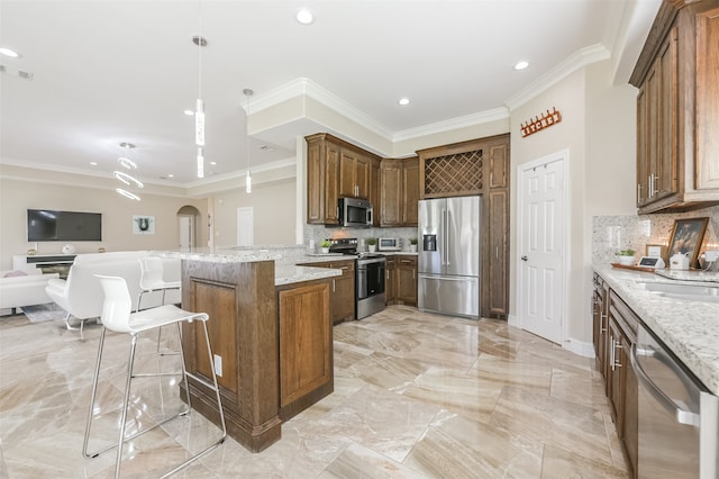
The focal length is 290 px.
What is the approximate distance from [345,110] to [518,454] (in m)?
4.03

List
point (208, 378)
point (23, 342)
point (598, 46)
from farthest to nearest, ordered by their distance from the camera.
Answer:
point (23, 342), point (598, 46), point (208, 378)

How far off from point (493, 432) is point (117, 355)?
3559 mm

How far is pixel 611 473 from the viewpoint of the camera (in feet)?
4.85

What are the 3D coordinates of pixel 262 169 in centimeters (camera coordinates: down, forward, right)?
(-182, 761, -252)

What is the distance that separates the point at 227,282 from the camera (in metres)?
1.81

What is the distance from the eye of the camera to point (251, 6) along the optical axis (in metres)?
2.28

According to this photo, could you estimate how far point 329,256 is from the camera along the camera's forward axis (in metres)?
4.02

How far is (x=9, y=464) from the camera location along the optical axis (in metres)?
1.56

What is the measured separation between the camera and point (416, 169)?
526 centimetres

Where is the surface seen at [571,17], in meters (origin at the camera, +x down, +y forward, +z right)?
(-1.84, 2.43, 1.76)

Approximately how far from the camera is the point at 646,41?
7.03ft

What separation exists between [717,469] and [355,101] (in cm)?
417

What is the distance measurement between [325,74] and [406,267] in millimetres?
3114

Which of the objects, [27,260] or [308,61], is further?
[27,260]

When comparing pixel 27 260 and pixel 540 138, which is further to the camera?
pixel 27 260

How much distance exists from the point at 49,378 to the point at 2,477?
53.6 inches

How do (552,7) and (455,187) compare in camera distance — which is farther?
(455,187)

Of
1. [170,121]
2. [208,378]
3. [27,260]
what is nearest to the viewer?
[208,378]

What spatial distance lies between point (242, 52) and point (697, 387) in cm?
363

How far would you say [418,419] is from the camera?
194cm

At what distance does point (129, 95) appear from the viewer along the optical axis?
371 cm

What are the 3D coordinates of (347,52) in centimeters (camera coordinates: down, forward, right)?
(-184, 288, -12)
